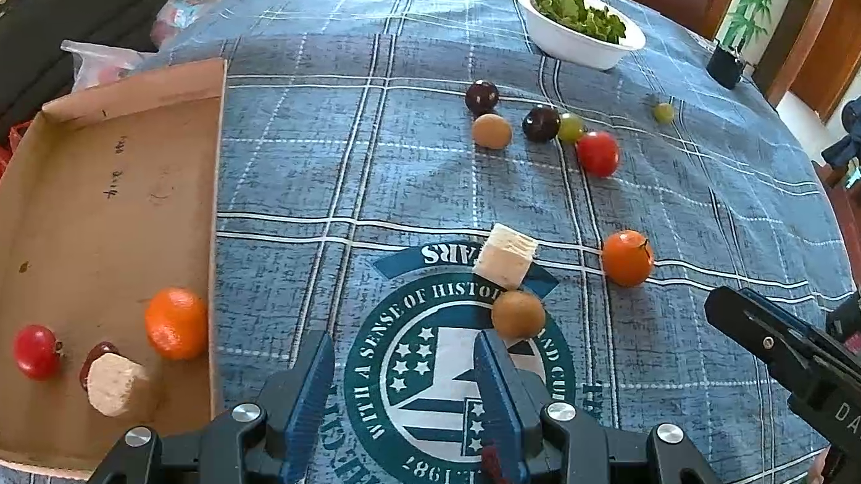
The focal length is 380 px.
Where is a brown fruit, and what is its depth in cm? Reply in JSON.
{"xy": [519, 314], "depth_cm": 17.8}
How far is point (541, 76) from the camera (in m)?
0.322
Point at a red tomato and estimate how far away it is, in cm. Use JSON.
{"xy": [598, 152], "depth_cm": 24.4}
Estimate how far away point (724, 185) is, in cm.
26.8
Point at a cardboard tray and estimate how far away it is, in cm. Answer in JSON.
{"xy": [100, 216], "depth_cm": 20.7}
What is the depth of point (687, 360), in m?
0.180
